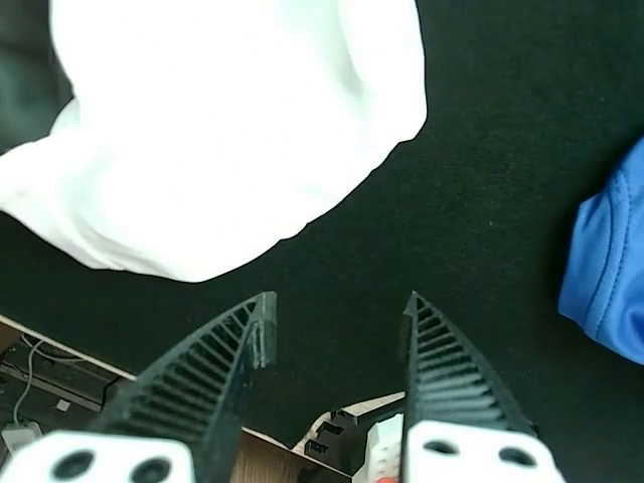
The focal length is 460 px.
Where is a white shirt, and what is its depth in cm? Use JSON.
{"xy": [222, 132], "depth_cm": 20.0}
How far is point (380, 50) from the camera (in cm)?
18.1
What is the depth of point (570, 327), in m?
0.260
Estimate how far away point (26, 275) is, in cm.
26.2
